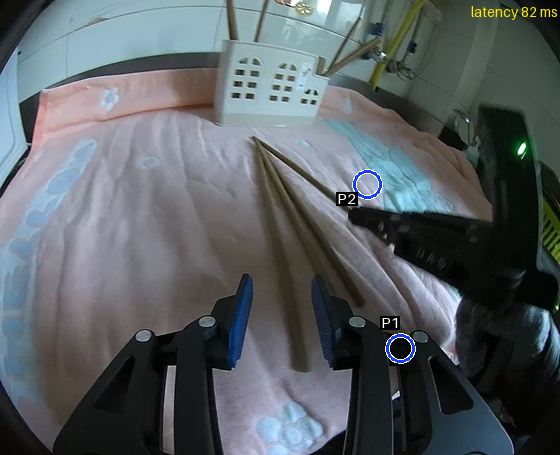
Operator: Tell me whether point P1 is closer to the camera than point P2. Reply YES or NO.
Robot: YES
